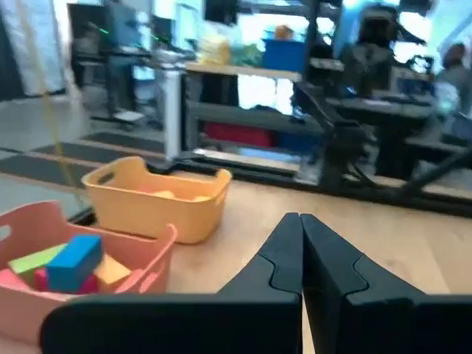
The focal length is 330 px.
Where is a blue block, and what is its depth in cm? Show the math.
Position in the image: (73, 264)
Edge pixels: (62, 251), (88, 276)
Size in the image = sqrt((88 - 62)^2 + (276 - 251)^2) = 36 px
True size: about 3.7 cm
Distance = focal length * true size / size in the image = 330 * 3.7 / 36 = 33.9 cm
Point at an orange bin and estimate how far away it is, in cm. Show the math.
Position in the image: (133, 212)
Edge pixels: (87, 189), (222, 209)
Size in the image = sqrt((222 - 87)^2 + (209 - 189)^2) = 136 px
True size: about 19.5 cm
Distance = focal length * true size / size in the image = 330 * 19.5 / 136 = 47.3 cm
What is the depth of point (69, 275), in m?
0.321
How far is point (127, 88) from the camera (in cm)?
478.7
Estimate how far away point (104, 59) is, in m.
4.439
